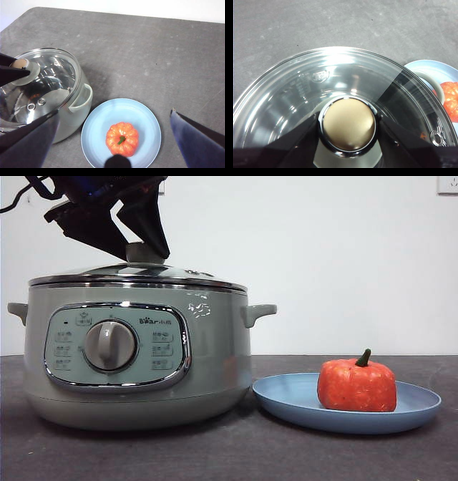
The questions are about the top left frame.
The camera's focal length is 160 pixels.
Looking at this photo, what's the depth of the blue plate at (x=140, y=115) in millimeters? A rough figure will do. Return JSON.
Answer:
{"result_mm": 436}
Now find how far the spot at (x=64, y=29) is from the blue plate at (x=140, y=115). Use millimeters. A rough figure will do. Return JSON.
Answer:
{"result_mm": 562}
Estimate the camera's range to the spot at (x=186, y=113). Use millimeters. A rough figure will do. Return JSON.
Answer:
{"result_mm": 431}
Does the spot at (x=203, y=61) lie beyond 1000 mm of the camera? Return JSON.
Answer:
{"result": false}
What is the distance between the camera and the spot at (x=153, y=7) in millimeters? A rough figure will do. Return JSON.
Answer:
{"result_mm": 699}
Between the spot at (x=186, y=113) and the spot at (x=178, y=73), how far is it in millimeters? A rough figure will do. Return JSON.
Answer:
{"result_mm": 142}
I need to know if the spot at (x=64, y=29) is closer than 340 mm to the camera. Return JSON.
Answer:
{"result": false}
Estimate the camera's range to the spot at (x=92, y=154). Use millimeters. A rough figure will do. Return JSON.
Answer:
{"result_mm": 387}
